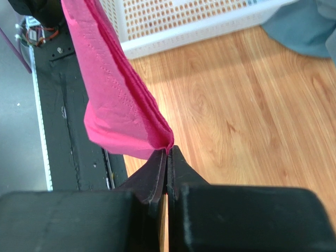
1. Of the two, pixel (322,67) and pixel (75,84), which is closest to the camera?
a: pixel (322,67) b: pixel (75,84)
a: pixel (322,67)
2. How far does the camera sit from pixel (254,159)?
a: 62.2 centimetres b: 22.6 centimetres c: 13.7 centimetres d: 37.5 centimetres
d: 37.5 centimetres
3. Where along the depth axis is pixel (279,47), counting from the camera?
a: 24.6 centimetres b: 15.3 centimetres c: 39.6 centimetres d: 9.5 centimetres
c: 39.6 centimetres
4. Distance of pixel (97,171) from the lens?
a: 42.9 centimetres b: 73.4 centimetres
a: 42.9 centimetres
5. Need to know if pixel (19,51) is further from the camera than pixel (213,136).
a: No b: Yes
b: Yes
